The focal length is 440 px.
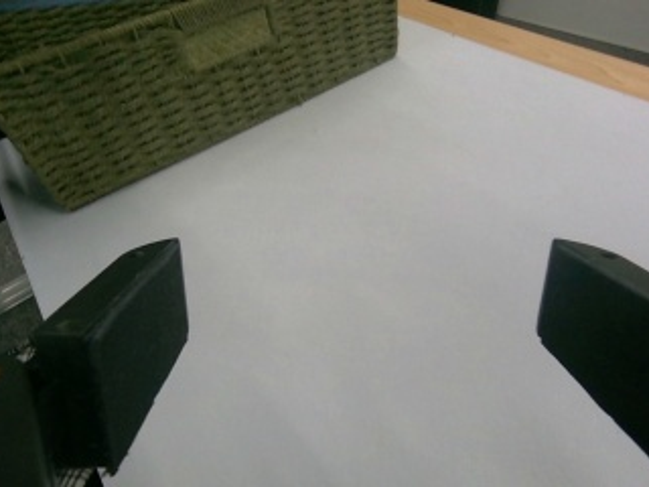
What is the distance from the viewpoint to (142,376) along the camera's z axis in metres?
0.079

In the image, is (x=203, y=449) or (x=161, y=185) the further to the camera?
(x=161, y=185)

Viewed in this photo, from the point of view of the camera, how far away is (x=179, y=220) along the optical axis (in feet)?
1.161

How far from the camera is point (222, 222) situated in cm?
34.8

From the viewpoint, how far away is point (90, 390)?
66 millimetres

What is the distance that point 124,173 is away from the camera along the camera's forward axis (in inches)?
14.94

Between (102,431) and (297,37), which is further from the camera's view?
(297,37)

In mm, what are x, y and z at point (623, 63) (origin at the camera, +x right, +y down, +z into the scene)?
(319, -191, 468)

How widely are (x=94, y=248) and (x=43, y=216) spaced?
0.073 metres

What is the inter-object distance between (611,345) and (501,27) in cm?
57.4

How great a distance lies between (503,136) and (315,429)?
28.7 centimetres

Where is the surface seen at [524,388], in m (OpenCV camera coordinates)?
(0.108, 0.078, 0.238)

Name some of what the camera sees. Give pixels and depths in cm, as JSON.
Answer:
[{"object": "basket", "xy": [175, 70], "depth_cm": 36.1}]

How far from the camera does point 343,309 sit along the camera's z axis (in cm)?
28.3

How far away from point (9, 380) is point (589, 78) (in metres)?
0.543

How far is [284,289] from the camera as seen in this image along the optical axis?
299mm

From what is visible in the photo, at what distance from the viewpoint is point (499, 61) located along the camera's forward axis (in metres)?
0.460

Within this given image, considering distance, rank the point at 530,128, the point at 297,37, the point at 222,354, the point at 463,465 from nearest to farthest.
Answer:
the point at 463,465, the point at 222,354, the point at 530,128, the point at 297,37
